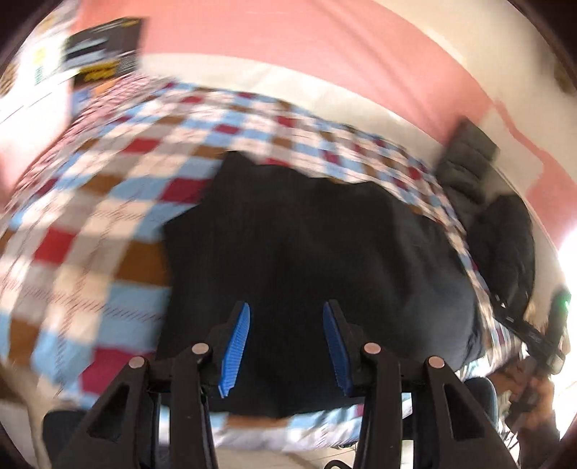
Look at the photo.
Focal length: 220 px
Query: Report the depth value at the spot at pixel (135, 93).
[A] 18.2 inches
[B] 8.3 inches
[C] 3.8 inches
[D] 39.6 inches
Result: A
Query: Order the spot at pixel (452, 158) and the spot at pixel (152, 168) by distance to the camera: which is closest?
[A] the spot at pixel (152, 168)
[B] the spot at pixel (452, 158)
Result: A
Query: For this image, determine the depth of the spot at pixel (334, 112).
[A] 20.8 inches
[B] 31.2 inches
Result: B
Query: How far off is the spot at pixel (115, 276) from the spot at pixel (135, 93)?
[A] 55.8 inches
[B] 26.1 inches
Result: B
Query: Ranking the spot at pixel (133, 273) and the spot at pixel (99, 188) by distance from the camera, which comes out farther?
[A] the spot at pixel (99, 188)
[B] the spot at pixel (133, 273)
Result: A
Query: Range to the spot at pixel (115, 276)?
[A] 4.3 inches
[B] 8.0 inches
[C] 2.3 inches
[D] 14.9 inches
Result: B
